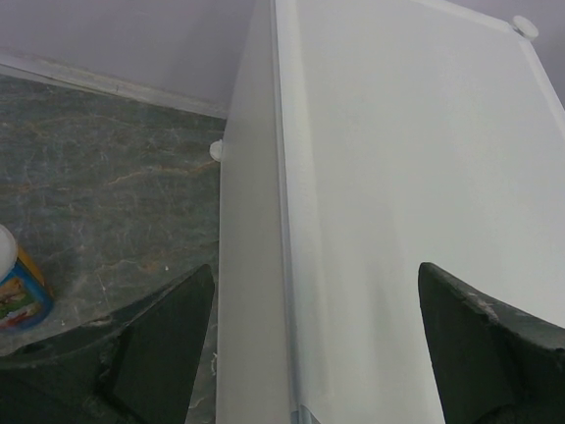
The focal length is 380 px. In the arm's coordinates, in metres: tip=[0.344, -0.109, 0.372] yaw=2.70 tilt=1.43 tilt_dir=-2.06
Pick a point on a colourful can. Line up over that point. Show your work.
Colourful can: pixel (25, 295)
Going straight down, the gripper lands at: (274, 317)
Gap right in the picture ≈ -0.186 m
Gap up in the picture ≈ 0.063 m
Picture right, in the arm's axes = (cos(yaw), sin(yaw)) = (cos(2.70), sin(2.70)) = (-0.904, 0.427)
Picture up, in the arm's axes = (-sin(yaw), cos(yaw)) = (-0.427, -0.904)
Move = gap right * picture right + gap up * picture up = -0.186 * (-0.904, 0.427) + 0.063 * (-0.427, -0.904) = (0.141, -0.136) m
Goal = tip + move = (0.344, -0.109) + (0.141, -0.136) = (0.485, -0.245) m
Distance to move = sqrt(0.141^2 + (-0.136)^2) = 0.196 m
Lined up to begin with (within 0.02 m)? 0.196 >= 0.02, so no
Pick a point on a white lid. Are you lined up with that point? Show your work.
White lid: pixel (7, 241)
Going straight down, the gripper lands at: (274, 317)
Gap right in the picture ≈ -0.191 m
Gap up in the picture ≈ 0.087 m
Picture right, in the arm's axes = (cos(yaw), sin(yaw)) = (cos(2.70), sin(2.70)) = (-0.904, 0.427)
Picture up, in the arm's axes = (-sin(yaw), cos(yaw)) = (-0.427, -0.904)
Move = gap right * picture right + gap up * picture up = -0.191 * (-0.904, 0.427) + 0.087 * (-0.427, -0.904) = (0.136, -0.160) m
Goal = tip + move = (0.344, -0.109) + (0.136, -0.160) = (0.480, -0.269) m
Distance to move = sqrt(0.136^2 + (-0.160)^2) = 0.210 m
Lined up (within 0.02 m)? 0.210 >= 0.02, so no
